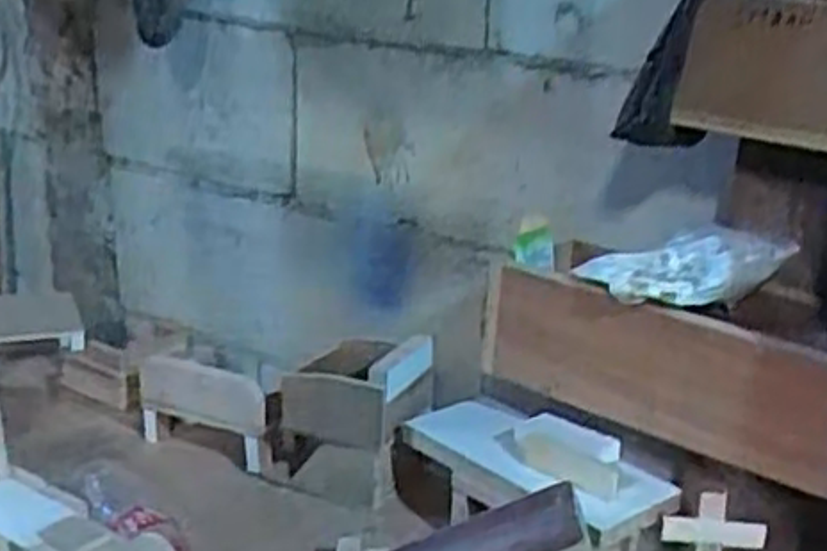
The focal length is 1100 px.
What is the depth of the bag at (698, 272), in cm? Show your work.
Edges: (570, 273), (798, 250)
Actual span ≈ 17.6 cm
Apparent span = √((798 − 570)² + (273 − 250)²) = 229 px
Distance from the camera = focal length × actual span ÷ apparent span = 1100 × 17.6 ÷ 229 = 84.5 cm
